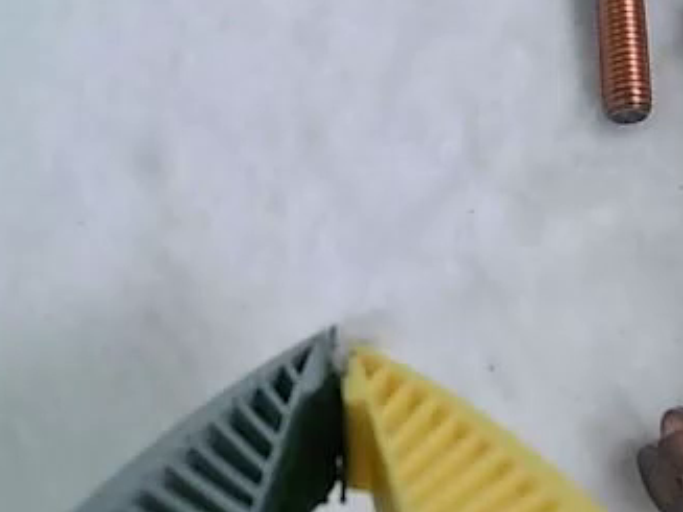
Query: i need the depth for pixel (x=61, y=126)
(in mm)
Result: 176 millimetres.
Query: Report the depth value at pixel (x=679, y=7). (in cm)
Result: 18.2 centimetres.
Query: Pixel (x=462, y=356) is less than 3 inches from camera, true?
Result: Nope.
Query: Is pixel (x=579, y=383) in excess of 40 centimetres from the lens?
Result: Nope.
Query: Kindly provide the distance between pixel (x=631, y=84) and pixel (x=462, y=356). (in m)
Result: 0.059 metres.
